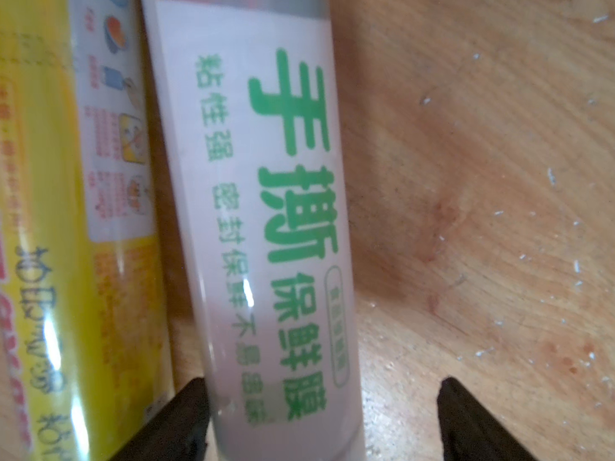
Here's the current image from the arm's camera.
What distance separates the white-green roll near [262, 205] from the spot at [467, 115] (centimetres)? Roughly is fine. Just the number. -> 9
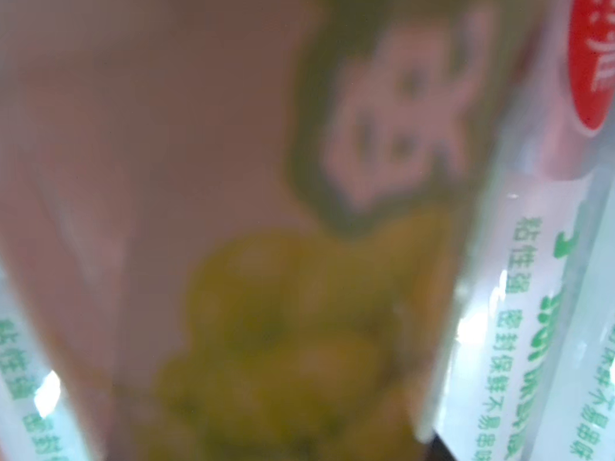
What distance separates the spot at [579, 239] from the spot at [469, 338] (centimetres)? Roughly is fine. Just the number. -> 4
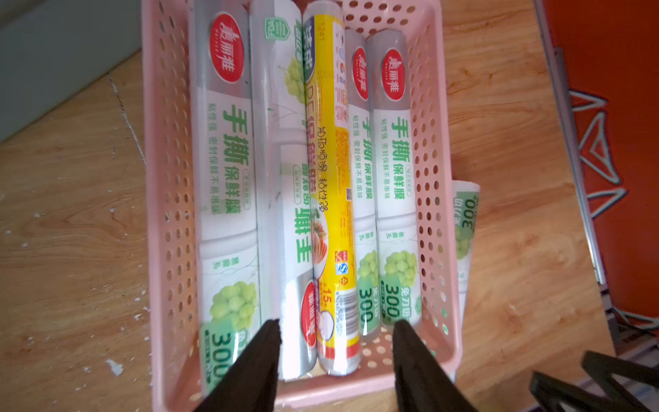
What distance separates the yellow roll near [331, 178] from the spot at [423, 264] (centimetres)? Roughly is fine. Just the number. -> 14
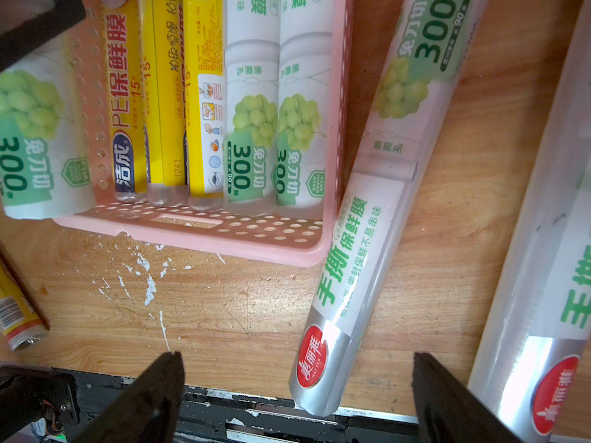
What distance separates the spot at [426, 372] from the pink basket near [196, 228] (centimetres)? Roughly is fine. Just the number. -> 17
